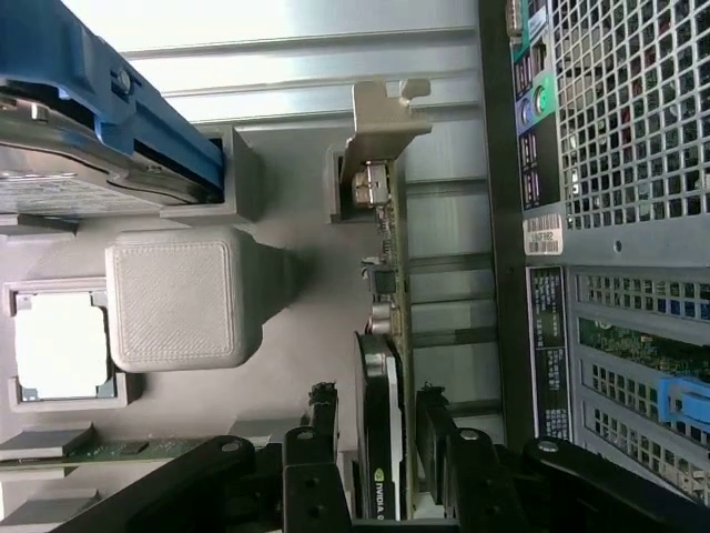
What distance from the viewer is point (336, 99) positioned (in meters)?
0.229

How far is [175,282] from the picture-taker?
0.280ft

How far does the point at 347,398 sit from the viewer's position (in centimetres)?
22.9

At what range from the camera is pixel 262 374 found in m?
0.227

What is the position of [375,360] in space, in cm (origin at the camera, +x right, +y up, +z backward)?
(0.8, -3.2, -15.7)

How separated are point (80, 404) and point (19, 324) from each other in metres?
0.048

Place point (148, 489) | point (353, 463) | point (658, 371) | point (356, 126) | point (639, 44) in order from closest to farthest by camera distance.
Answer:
1. point (148, 489)
2. point (356, 126)
3. point (639, 44)
4. point (658, 371)
5. point (353, 463)

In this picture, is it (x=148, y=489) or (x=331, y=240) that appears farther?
(x=331, y=240)

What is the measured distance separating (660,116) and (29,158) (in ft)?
0.541

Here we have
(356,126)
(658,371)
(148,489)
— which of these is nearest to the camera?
(148,489)

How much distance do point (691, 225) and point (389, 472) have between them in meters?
0.118

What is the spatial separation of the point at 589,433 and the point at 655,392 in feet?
0.187

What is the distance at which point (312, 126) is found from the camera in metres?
0.230

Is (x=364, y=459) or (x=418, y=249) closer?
(x=364, y=459)

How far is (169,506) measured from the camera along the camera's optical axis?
0.259ft

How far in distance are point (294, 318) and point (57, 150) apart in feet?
0.474

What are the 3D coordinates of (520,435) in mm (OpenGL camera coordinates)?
(85, -84, -221)

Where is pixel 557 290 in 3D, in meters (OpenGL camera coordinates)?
(0.101, -0.009, -0.217)

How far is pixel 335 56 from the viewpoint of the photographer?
0.749 feet

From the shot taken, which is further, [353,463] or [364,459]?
[353,463]

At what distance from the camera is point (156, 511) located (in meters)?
0.076

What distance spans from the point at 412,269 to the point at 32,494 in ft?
0.756

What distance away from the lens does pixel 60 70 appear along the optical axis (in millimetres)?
77
